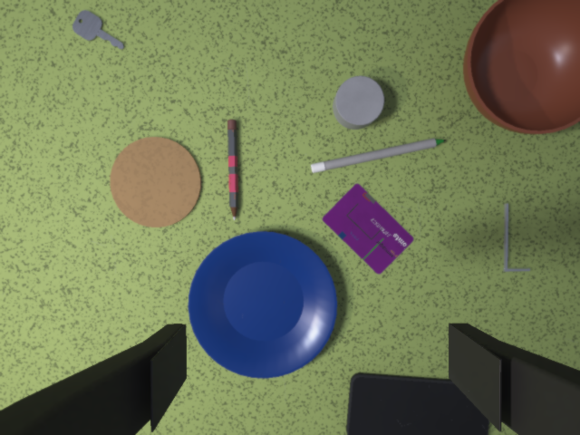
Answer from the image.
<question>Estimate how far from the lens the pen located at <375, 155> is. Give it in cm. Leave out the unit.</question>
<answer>40.7</answer>
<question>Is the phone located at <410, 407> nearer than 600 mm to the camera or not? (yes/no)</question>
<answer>Yes.</answer>
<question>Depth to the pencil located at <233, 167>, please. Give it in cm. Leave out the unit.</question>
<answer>40.9</answer>
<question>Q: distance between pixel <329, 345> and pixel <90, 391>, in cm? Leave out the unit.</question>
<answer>35.6</answer>
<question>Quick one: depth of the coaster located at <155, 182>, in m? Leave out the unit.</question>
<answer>0.414</answer>
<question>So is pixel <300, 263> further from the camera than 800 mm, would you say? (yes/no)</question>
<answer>No.</answer>
